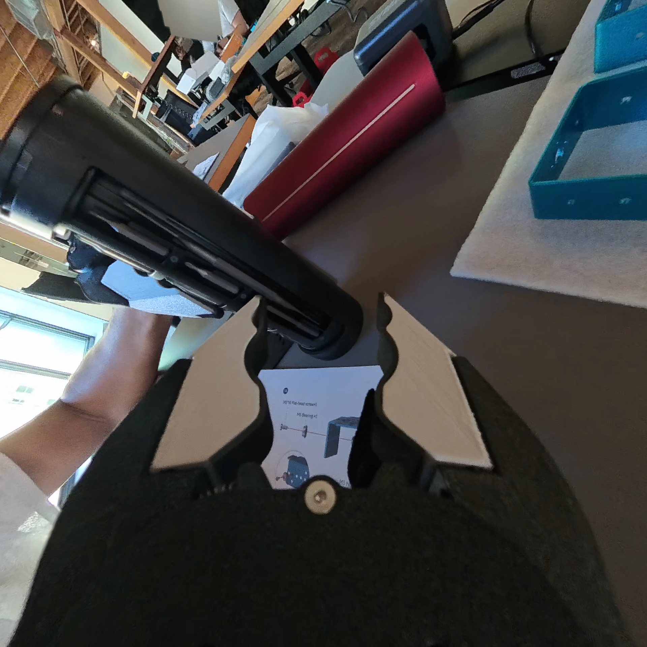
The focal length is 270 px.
Which of the two, point <626, 370> or point <515, 285>, is further from the camera?
Answer:
That would be point <515, 285>.
how far is point <532, 24> from point <261, 390> in real life
Answer:
They're about 323 mm apart.
I want to know how far point <189, 105> is from the camera.
Answer:
Approximately 3129 mm.
Is the distance from the camera to point <532, 24> smaller than the distance from the camera to point <249, 386>?
Answer:
no
Estimate the distance from the camera to point <261, 390>.
Answer:
Roughly 79 mm.
Estimate the distance from the camera to point <27, 189>.
Answer:
Roughly 87 mm.
Measure point <189, 105> to point <515, 285>, straight line.
Answer:
That's roughly 4221 mm.
